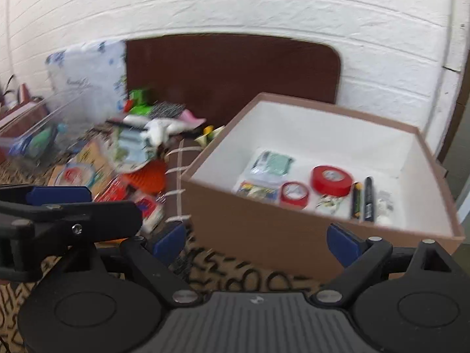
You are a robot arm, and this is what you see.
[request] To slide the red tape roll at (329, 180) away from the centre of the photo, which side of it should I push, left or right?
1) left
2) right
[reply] 1) left
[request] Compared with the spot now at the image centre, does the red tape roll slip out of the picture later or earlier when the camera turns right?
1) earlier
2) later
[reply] 2) later
